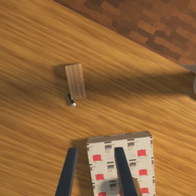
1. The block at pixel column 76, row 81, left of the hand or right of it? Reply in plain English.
Relative to my fingers, the block at pixel column 76, row 81 is on my left.
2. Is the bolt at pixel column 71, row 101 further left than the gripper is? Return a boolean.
True
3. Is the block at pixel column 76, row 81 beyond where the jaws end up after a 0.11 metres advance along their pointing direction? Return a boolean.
True
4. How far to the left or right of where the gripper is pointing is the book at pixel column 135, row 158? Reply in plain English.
The lateral move that lines the hand up with the book at pixel column 135, row 158 is 9.9 centimetres to the right.
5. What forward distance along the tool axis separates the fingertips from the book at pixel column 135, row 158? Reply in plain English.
To be level with the book at pixel column 135, row 158, the gripper must still advance 15.3 centimetres.
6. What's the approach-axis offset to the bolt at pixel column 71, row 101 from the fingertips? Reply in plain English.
In the gripper's forward direction, the gap from the tips to the bolt at pixel column 71, row 101 measures 18.4 centimetres.
